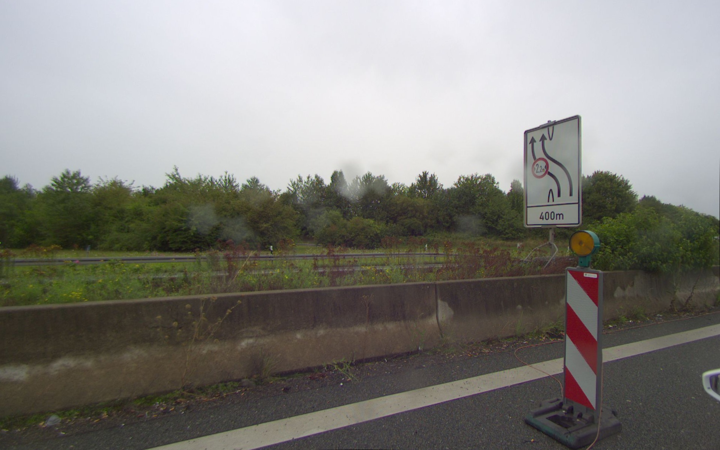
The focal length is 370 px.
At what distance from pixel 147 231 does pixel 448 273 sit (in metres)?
32.2

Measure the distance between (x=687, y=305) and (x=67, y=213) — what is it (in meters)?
43.0

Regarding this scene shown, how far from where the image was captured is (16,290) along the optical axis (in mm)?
3156

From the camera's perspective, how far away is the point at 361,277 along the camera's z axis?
487 centimetres

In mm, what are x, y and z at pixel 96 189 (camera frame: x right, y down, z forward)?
(-26289, -3575, 36467)

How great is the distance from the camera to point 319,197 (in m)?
65.2

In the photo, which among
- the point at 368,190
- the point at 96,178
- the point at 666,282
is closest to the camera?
the point at 666,282

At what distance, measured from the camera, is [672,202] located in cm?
6921

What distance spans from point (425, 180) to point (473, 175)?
1041 centimetres

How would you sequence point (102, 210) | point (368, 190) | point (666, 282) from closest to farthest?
1. point (666, 282)
2. point (102, 210)
3. point (368, 190)

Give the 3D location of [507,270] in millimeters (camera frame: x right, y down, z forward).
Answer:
(2245, 631, 5727)

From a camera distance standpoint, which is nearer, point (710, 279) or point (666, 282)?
point (666, 282)

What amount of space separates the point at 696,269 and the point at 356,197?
55.9m

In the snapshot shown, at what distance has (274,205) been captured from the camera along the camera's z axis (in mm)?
35645

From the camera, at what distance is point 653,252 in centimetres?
707

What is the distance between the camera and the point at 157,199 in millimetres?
36779

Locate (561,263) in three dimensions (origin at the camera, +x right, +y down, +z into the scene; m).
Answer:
(1.62, 0.28, 3.01)

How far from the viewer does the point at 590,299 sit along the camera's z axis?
628cm

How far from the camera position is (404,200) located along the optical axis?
204 ft

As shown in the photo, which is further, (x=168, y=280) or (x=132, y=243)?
(x=132, y=243)

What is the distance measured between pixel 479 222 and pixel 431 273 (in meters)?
58.2

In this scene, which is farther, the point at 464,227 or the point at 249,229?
the point at 464,227

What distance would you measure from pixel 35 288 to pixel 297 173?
63.5 metres
